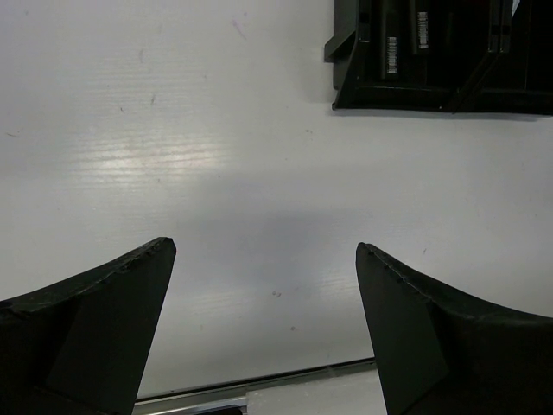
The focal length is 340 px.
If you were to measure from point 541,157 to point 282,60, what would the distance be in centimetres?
30.9

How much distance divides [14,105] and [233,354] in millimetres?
291

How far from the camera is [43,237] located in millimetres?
288

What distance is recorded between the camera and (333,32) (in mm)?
319

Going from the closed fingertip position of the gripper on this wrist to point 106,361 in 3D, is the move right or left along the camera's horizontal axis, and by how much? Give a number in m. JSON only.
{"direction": "left", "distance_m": 0.042}

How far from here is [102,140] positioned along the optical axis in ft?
0.951

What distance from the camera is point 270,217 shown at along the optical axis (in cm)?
32.5

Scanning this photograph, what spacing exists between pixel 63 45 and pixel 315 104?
22.1cm

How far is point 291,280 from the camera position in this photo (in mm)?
335

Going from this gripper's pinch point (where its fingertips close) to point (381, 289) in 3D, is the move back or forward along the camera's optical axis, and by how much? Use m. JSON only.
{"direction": "back", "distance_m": 0.036}

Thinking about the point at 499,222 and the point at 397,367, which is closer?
the point at 397,367

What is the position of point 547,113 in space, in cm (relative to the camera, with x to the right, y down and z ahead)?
(27.9, -10.0, 34.6)

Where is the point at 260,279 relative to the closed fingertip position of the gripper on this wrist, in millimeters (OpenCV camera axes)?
(-9, 50, 180)

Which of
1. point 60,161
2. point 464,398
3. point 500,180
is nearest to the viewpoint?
point 464,398

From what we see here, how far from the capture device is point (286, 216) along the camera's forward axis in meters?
0.328

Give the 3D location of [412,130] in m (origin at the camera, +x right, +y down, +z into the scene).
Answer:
(0.139, -0.082, 0.344)

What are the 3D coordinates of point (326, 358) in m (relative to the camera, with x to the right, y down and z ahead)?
(0.052, 0.154, 0.351)

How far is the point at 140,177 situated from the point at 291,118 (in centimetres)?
14.8

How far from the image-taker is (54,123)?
0.923ft

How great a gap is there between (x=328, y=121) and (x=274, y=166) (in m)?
0.069

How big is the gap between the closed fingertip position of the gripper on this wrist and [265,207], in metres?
0.175

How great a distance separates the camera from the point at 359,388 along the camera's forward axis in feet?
1.179

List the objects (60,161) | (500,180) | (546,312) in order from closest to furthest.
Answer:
(60,161)
(500,180)
(546,312)

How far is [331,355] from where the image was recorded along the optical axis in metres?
0.352

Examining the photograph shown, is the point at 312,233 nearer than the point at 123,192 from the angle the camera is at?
No

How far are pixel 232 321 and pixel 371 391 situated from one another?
17.3 centimetres

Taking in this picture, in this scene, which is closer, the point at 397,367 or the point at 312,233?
the point at 397,367
